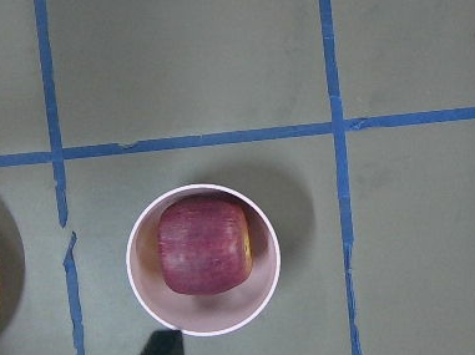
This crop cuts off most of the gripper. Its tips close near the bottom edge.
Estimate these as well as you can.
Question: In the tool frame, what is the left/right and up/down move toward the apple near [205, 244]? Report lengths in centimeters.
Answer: You'd move 9.9 centimeters to the left and 6.0 centimeters down.

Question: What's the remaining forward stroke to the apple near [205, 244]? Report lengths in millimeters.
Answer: 283 millimeters more.

